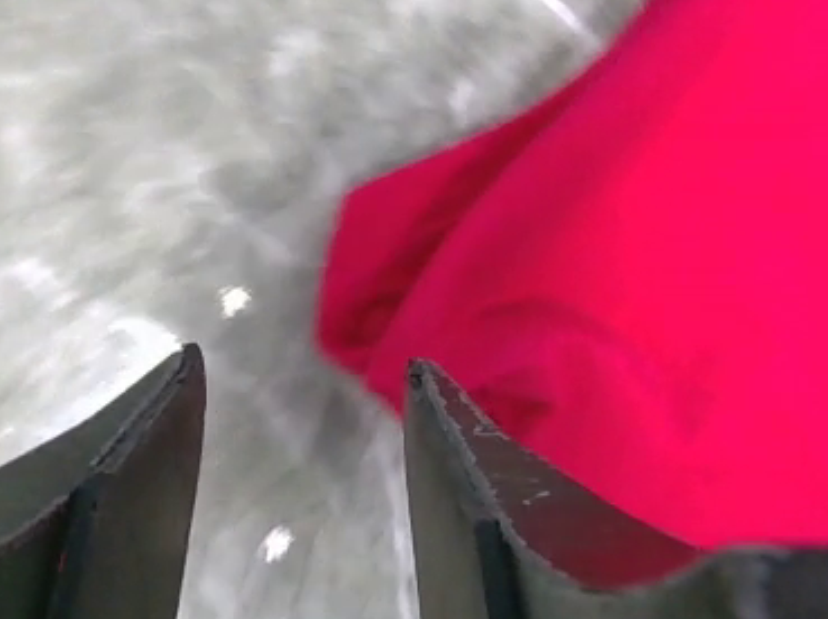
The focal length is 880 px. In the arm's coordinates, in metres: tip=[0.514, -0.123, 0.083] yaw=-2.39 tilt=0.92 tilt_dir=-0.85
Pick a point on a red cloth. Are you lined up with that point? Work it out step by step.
Red cloth: at (741, 279)
Where the gripper would land if lowered vertically: (302, 355)
Gap right in the picture ≈ 0.109 m
Gap up in the picture ≈ 0.020 m
Picture right, in the arm's axes = (cos(yaw), sin(yaw)) = (cos(-2.39), sin(-2.39)) = (-0.731, -0.683)
Picture up, in the arm's axes = (-sin(yaw), cos(yaw)) = (0.683, -0.731)
Move = gap right * picture right + gap up * picture up = 0.109 * (-0.731, -0.683) + 0.020 * (0.683, -0.731) = (-0.066, -0.089) m
Target = tip + move = (0.514, -0.123) + (-0.066, -0.089) = (0.448, -0.212) m
Distance to move = sqrt((-0.066)^2 + (-0.089)^2) = 0.111 m
Lined up (within 0.02 m)? 0.111 >= 0.02, so no
